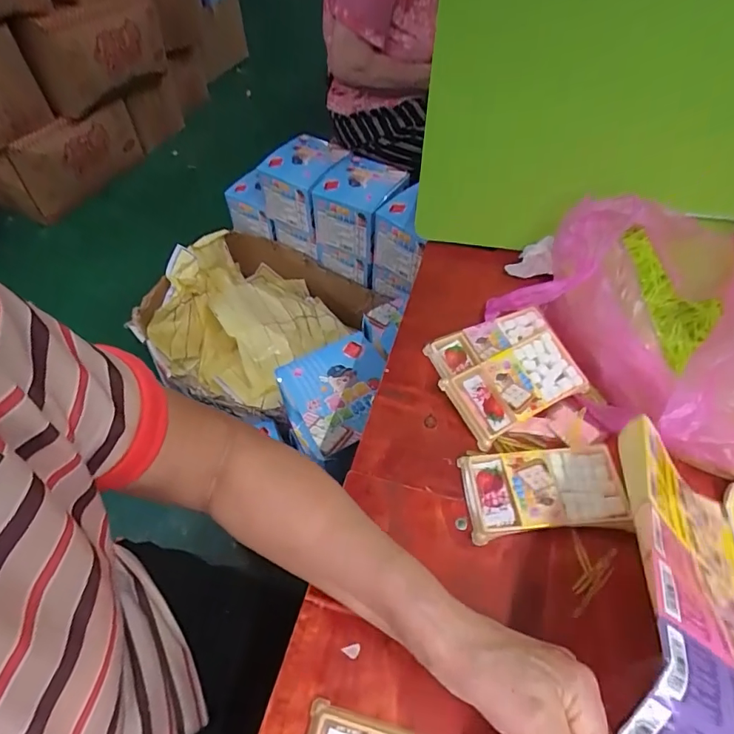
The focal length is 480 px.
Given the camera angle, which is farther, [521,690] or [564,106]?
[564,106]

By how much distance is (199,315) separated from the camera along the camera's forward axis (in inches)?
49.14

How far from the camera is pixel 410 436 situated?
464 mm

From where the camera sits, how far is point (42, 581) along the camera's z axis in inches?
8.39

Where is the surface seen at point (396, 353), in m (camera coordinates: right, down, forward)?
(0.032, -0.015, 0.532)

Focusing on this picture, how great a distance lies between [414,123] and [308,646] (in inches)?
46.86

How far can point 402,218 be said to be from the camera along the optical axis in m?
0.960

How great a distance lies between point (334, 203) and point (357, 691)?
2.924 feet

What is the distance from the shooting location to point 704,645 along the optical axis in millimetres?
262

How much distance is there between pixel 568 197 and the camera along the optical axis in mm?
489

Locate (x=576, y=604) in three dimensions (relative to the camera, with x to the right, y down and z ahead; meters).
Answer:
(0.165, 0.187, 0.380)

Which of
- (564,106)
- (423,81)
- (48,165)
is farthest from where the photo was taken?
(48,165)

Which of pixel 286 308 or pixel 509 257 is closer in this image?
pixel 509 257

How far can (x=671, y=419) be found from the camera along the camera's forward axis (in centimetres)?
40.1

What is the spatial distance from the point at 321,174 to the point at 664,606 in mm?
1005

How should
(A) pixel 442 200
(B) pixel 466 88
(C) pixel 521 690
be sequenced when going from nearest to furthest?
(C) pixel 521 690 → (B) pixel 466 88 → (A) pixel 442 200

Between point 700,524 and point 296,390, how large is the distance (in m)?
0.467

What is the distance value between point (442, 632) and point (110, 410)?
22.4cm

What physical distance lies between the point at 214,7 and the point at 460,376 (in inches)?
104.86

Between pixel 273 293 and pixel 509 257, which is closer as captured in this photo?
pixel 509 257

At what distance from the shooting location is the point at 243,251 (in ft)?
4.362

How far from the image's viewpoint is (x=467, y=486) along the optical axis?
43.0cm

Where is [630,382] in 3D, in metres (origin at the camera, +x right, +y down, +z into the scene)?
(0.256, 0.015, 0.468)
